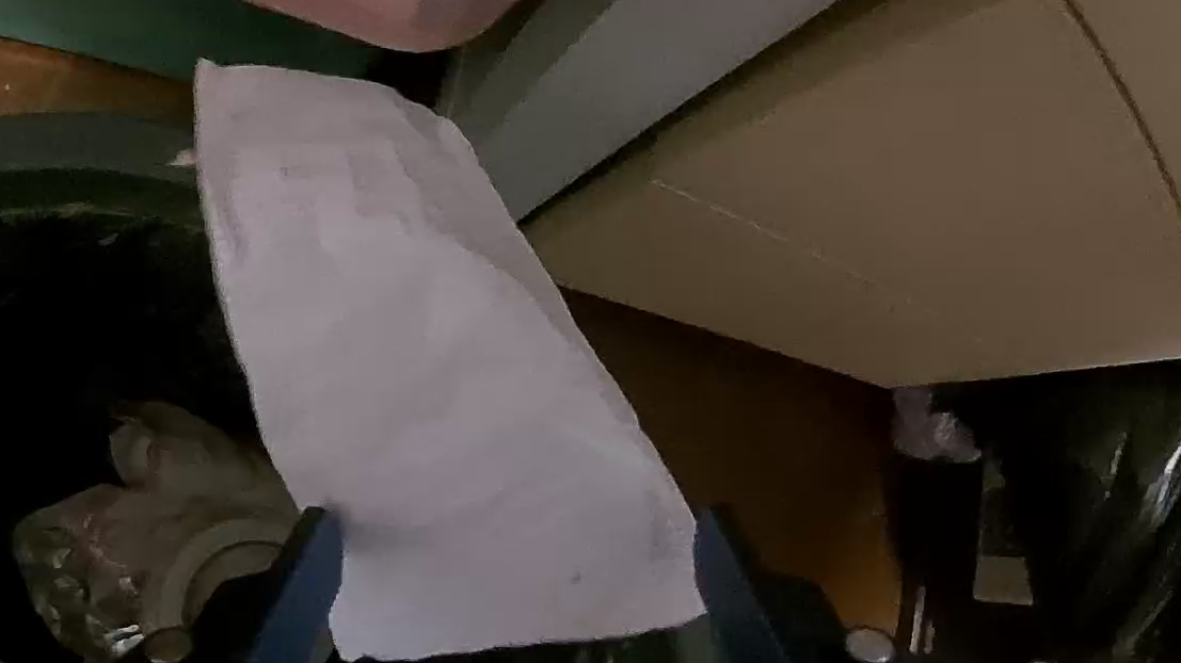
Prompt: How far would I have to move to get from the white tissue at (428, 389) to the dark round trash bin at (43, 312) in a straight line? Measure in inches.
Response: about 4.2 inches

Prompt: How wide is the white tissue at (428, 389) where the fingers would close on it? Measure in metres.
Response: about 0.059 metres

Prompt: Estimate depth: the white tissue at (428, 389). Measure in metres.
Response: about 0.115 metres

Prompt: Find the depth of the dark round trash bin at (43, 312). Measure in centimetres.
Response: about 13.5 centimetres

